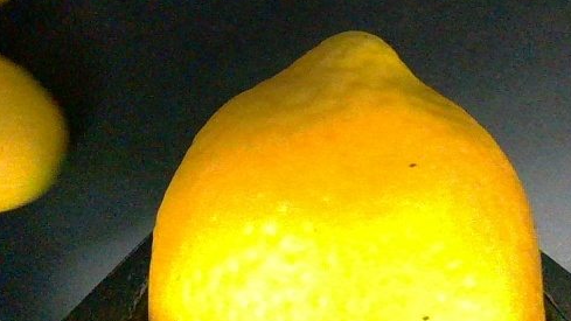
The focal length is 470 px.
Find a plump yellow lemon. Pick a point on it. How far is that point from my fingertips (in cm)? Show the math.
Where the fingertips would meet: at (331, 224), depth ≈ 10.0 cm
Plump yellow lemon: at (347, 245), depth ≈ 5.8 cm
Forward = object depth - fingertip depth = 5.8 - 10.0 = -4.2 cm
Right of the fingertips ≈ -0.1 cm
Down from the fingertips ≈ -0.7 cm
Distance = √(forward² + right² + down²) = √((-4.2)² + (-0.1)² + (-0.7)²) = 4.3 cm
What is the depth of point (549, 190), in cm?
17.2
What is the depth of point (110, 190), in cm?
18.6
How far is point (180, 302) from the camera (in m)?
0.062
